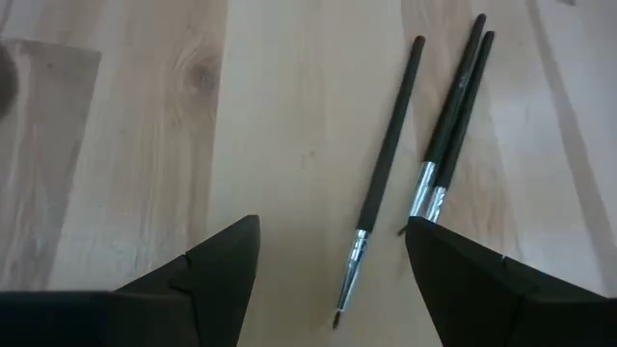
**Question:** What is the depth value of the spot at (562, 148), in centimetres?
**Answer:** Roughly 16.5 centimetres.

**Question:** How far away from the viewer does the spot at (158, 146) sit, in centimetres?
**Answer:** Estimated at 11.2 centimetres.

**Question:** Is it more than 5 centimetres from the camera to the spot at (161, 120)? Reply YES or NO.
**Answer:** YES.

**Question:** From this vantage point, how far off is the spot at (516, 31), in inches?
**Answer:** 7.2 inches from the camera.

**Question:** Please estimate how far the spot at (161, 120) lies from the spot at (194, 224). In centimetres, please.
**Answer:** Around 4.0 centimetres, point to point.

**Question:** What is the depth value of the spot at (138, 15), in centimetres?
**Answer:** I'd say 12.4 centimetres.

